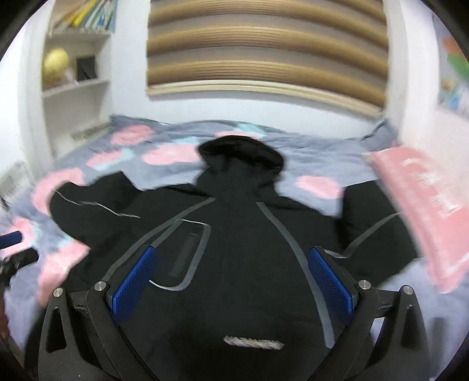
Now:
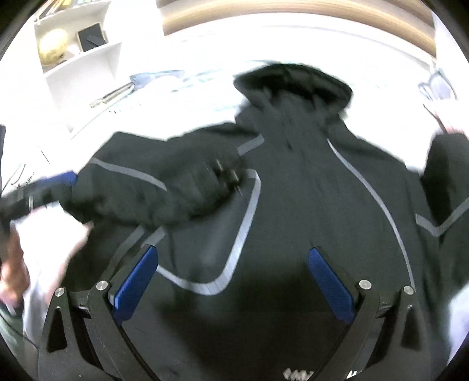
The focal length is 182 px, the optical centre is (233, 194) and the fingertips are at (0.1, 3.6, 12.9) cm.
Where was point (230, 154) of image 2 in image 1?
[188, 208]
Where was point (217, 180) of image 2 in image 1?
[178, 224]
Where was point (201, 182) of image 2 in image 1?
[166, 224]
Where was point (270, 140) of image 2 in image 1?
[217, 199]
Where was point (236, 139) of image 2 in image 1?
[194, 197]
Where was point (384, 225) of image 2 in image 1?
[294, 261]
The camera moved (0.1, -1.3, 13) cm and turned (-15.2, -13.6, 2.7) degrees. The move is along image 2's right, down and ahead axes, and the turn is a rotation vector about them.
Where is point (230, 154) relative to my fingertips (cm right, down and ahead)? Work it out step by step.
Same point in image 1: (188, 208)
Lens distortion: small
Without the rotation = (188, 208) rotated by (15.2, 13.6, -2.7) degrees = (232, 160)
Disparity in y = 160 - 154 = 6 px, too small to triangulate
Depth by eye ≈ 28.1 cm
Right of the camera = (x - centre x) · depth / focal length = (230 - 233) · 28.1 / 182 = -0.5 cm
Down from the camera = (y - centre y) · depth / focal length = (154 - 194) · 28.1 / 182 = -6.2 cm
Offset = (right, down, depth) - fingertips = (-0.5, -6.2, 28.1) - (0.1, 3.6, 12.9) = (-0.6, -9.8, 15.2) cm
Would closing now pinch that exact spot? no
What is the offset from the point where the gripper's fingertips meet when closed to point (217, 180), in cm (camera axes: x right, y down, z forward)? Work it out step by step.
Same point in image 1: (178, 224)
Lens distortion: small
Without the rotation = (178, 224) rotated by (15.2, 13.6, -2.7) degrees = (224, 176)
Disparity in x = 224 - 217 = 7 px, too small to triangulate
Depth by eye ≈ 23.5 cm
Right of the camera = (x - centre x) · depth / focal length = (217 - 233) · 23.5 / 182 = -2.1 cm
Down from the camera = (y - centre y) · depth / focal length = (180 - 194) · 23.5 / 182 = -1.8 cm
Offset = (right, down, depth) - fingertips = (-2.1, -1.8, 23.5) - (0.1, 3.6, 12.9) = (-2.2, -5.4, 10.6) cm
Would closing now pinch that exact spot? no
